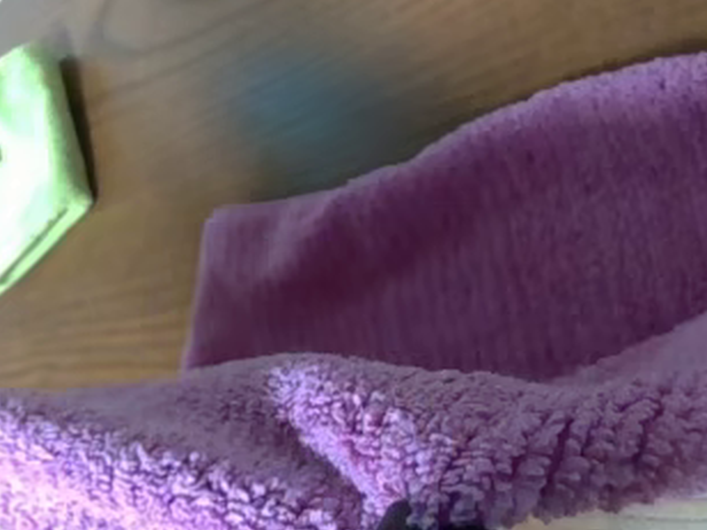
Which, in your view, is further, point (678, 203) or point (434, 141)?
point (434, 141)

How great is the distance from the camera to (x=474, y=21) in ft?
0.872

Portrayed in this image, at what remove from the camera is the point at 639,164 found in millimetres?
206

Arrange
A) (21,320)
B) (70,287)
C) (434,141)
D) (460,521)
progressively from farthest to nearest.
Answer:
(21,320) > (70,287) > (434,141) > (460,521)

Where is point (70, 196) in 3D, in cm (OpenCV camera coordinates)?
(-17.1, -4.2, 47.4)

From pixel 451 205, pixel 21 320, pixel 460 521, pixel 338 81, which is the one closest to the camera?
pixel 460 521

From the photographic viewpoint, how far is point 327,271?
0.293m

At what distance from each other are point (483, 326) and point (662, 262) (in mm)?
64

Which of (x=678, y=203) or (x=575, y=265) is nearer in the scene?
(x=678, y=203)

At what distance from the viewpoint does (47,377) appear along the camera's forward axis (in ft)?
1.734

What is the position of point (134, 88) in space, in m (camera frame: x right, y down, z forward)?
(-0.126, -0.103, 0.452)

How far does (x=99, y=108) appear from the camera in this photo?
485 millimetres

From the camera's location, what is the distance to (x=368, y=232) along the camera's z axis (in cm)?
27.7

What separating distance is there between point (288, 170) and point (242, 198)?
37 mm

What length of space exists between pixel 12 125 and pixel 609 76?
41.8 cm

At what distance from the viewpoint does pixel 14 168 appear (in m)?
0.515

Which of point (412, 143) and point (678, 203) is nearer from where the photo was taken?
point (678, 203)

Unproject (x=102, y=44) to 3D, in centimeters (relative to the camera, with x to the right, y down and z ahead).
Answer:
(-15.5, -13.8, 48.6)

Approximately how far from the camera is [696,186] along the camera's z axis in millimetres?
194

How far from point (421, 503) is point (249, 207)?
264 mm

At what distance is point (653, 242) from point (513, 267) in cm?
4.7

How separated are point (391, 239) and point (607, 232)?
0.084 meters

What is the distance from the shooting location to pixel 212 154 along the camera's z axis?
1.270ft
